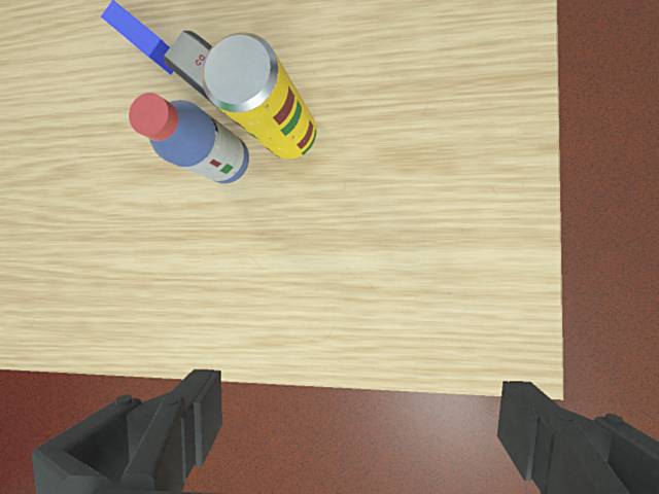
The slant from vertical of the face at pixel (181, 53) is 76 degrees.
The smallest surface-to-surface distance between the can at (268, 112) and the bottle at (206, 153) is 1.9 cm.
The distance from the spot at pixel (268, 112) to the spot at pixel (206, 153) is 7.5 cm.
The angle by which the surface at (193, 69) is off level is 10 degrees.
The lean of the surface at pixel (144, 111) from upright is 90 degrees.
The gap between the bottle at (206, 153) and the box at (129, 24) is 8.3 cm.
